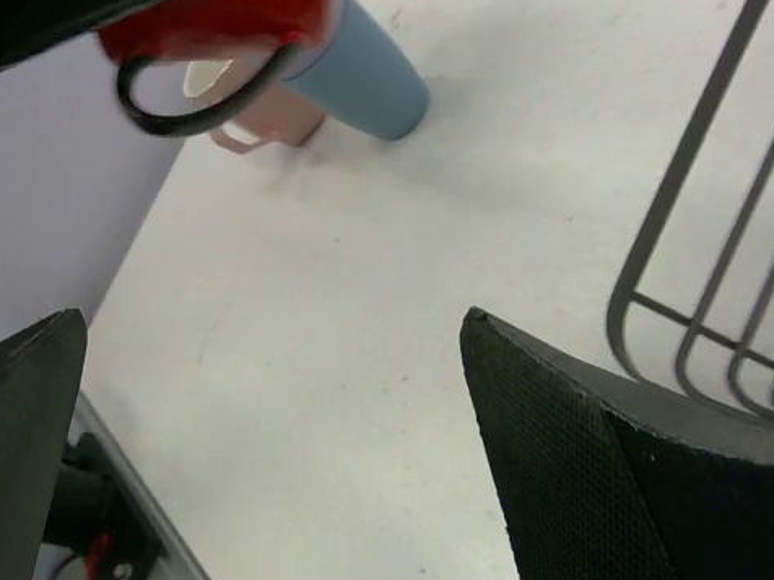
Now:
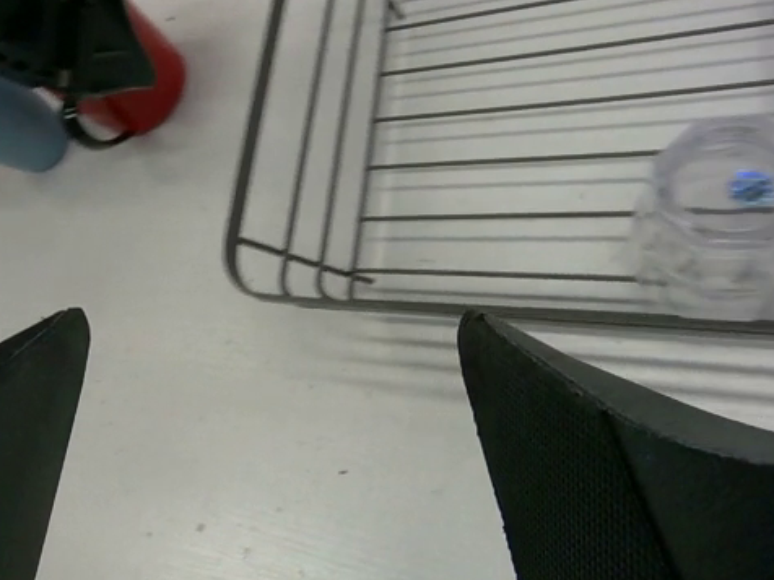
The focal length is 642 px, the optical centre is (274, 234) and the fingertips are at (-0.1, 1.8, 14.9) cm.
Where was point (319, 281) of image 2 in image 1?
[733, 371]
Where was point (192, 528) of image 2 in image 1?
out of view
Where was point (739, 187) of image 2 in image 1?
out of view
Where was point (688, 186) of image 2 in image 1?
out of view
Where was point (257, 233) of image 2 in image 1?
[660, 291]
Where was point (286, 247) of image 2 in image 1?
[697, 316]
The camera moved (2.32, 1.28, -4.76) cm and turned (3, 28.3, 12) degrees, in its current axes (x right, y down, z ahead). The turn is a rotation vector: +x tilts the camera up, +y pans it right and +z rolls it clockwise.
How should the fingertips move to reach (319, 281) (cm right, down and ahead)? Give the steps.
In image 1: (733, 371)
Lens distortion: too large to triangulate
Depth by eye: about 36.4 cm
Right of the camera = (x - centre x) * depth / focal length = (319 - 274) * 36.4 / 642 = 2.6 cm
Down from the camera = (y - centre y) * depth / focal length = (281 - 234) * 36.4 / 642 = 2.7 cm
From the fingertips = (right, down, depth) - fingertips = (2.6, 2.7, 36.4) - (-0.1, 1.8, 14.9) = (2.7, 0.9, 21.5) cm
If I closed now, would that point be between the fingertips? no
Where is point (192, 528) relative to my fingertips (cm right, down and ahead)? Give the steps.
In image 1: out of view, so can't triangulate
Depth by eye: about 36.0 cm
Right of the camera: about -4.6 cm
Down from the camera: about 16.7 cm
From the fingertips = (right, down, depth) - fingertips = (-4.6, 16.7, 36.0) - (-0.1, 1.8, 14.9) = (-4.5, 14.9, 21.1) cm
If I closed now, would that point be between the fingertips? no
